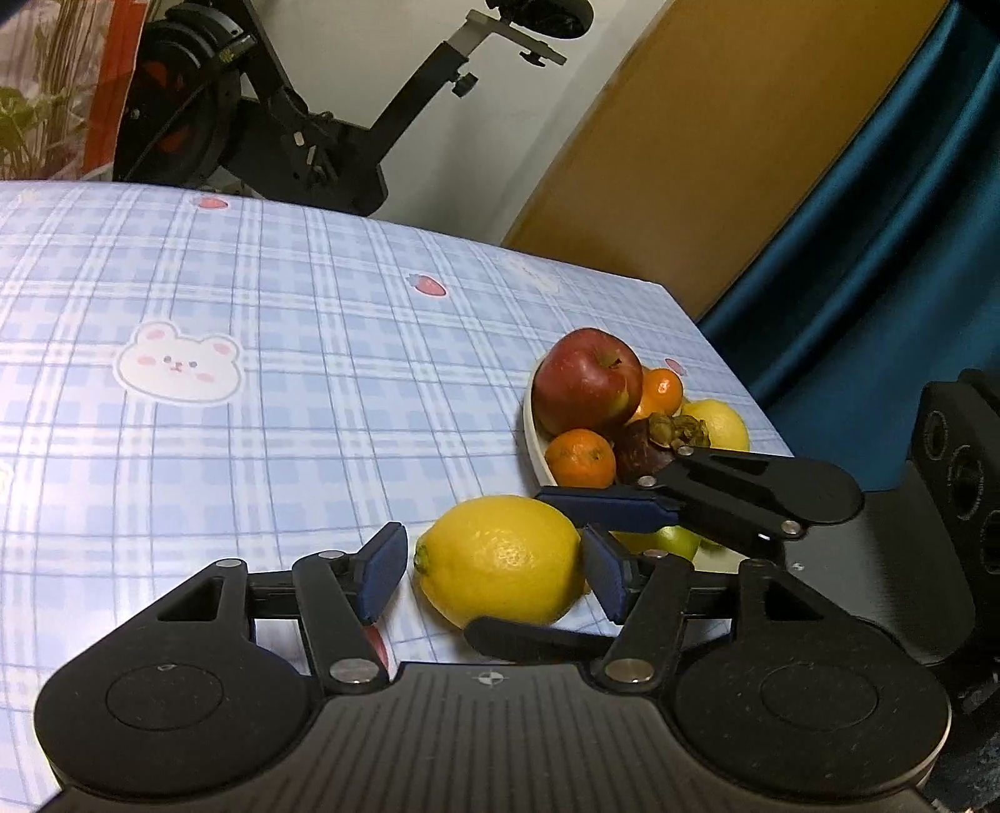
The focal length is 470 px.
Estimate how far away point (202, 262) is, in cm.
22.8
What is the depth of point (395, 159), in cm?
103.2
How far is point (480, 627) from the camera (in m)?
0.13
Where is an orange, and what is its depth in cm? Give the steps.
Location: (581, 458)
Endpoints: (544, 456), (614, 459)
Apparent size = √((614 − 544)² + (459 − 456)²) = 70 px
True size ≈ 3.5 cm
Depth = focal length × true size / apparent size = 470 × 3.5 / 70 = 23.5 cm
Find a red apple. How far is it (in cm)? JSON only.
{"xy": [588, 382], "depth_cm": 23.6}
